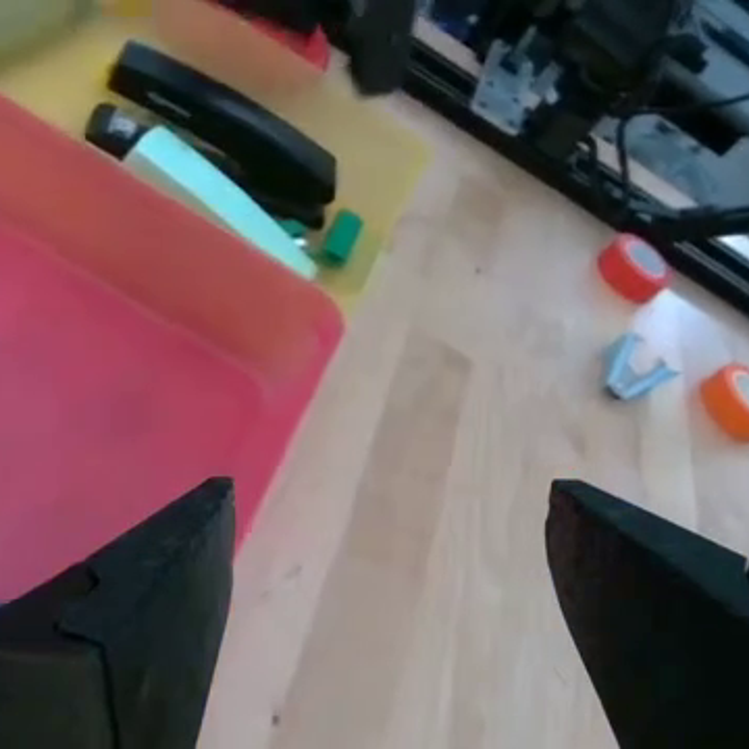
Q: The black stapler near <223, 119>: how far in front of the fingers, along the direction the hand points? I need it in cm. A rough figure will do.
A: 32 centimeters
